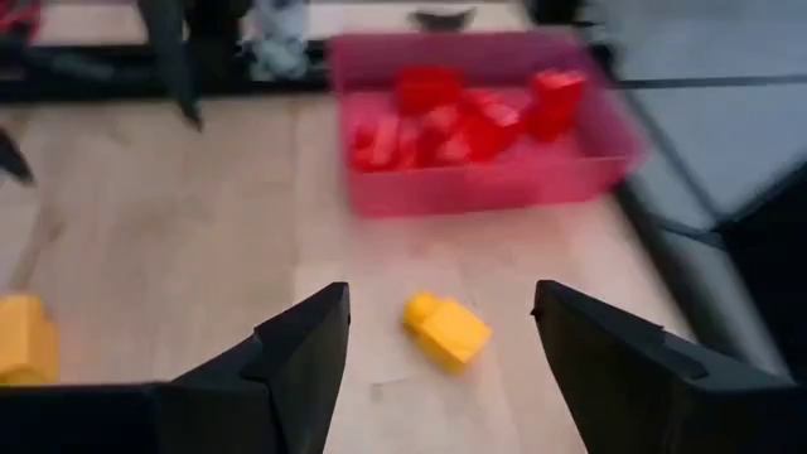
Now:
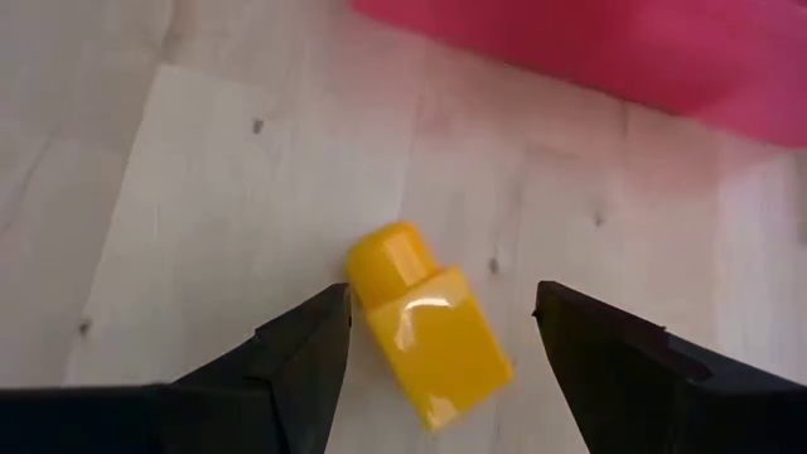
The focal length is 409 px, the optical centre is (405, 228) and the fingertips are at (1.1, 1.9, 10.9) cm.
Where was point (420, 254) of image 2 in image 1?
[431, 300]
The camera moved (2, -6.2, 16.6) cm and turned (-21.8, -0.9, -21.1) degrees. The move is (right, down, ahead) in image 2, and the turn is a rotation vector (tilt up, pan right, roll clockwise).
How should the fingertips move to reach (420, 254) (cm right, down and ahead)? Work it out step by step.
In image 1: (431, 300)
Lens distortion: small
Corrected for the turn = (431, 300) rotated by (21.8, 0.9, 21.1) degrees = (438, 152)
Disparity in y = 152 - 254 = -102 px
Pixels from centre = 152 - 228 = -76 px
Depth = (focal length * move down - pixels from centre * move ahead) / disparity = (409 * (-6.2) - (-76) * 16.6) / (-102) = (-2535.8 - (-1261.6)) / (-102) = -1274.2 / (-102) = 12.5 cm
Right of the camera = (x - centre x) * depth / focal length = (420 - 405) * 12.5 / 409 = 0.5 cm
Down from the camera = (y - centre y) * depth / focal length = (254 - 228) * 12.5 / 409 = 0.8 cm
Offset = (right, down, depth) - fingertips = (0.5, 0.8, 12.5) - (1.1, 1.9, 10.9) = (-0.6, -1.1, 1.6) cm
Between the fingers? no
